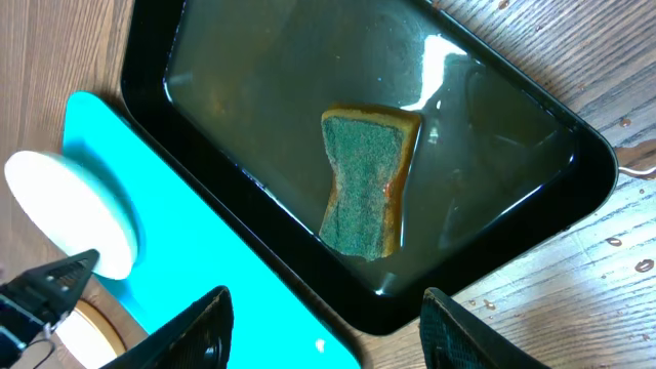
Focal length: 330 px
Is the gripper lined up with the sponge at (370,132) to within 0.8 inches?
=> No.
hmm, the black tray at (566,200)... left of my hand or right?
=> Right.
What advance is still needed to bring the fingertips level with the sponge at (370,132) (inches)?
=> 4.5 inches.
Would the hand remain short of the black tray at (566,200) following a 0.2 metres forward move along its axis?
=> No.
